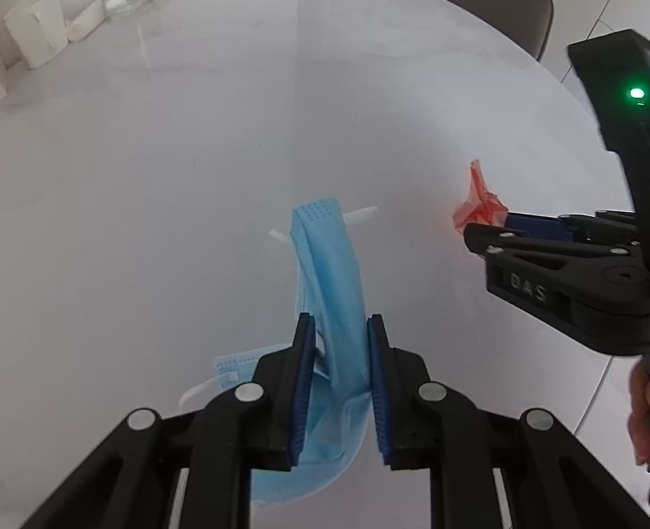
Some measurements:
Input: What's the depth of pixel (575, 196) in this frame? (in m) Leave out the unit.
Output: 0.252
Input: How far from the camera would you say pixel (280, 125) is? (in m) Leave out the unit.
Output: 0.256
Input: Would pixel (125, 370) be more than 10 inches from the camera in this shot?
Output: No.
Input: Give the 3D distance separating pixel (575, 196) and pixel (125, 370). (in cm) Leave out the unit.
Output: 37.3
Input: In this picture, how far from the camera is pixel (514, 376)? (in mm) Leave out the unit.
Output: 187
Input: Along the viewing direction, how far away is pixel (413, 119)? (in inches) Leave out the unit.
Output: 10.6
